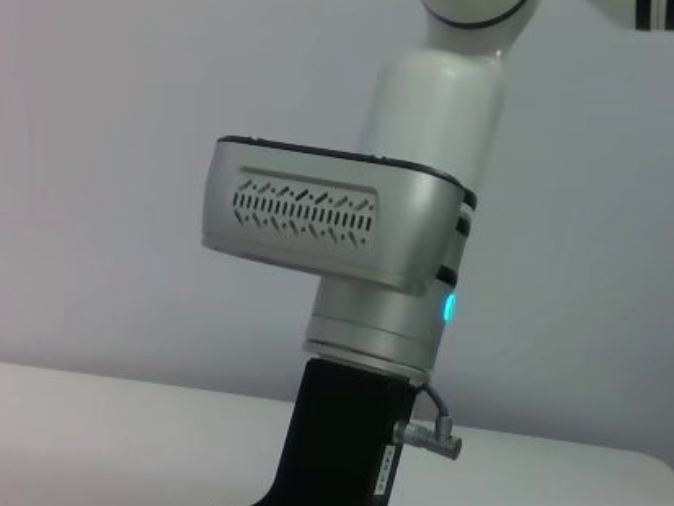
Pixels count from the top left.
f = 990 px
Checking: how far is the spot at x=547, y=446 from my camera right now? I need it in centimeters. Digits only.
76.9

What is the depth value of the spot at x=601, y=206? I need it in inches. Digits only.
30.0

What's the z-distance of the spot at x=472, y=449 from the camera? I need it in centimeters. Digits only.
74.3

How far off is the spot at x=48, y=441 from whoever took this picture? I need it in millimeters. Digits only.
678

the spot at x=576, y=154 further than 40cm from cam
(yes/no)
Yes.

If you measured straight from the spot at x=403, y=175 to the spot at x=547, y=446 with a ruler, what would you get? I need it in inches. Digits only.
18.3

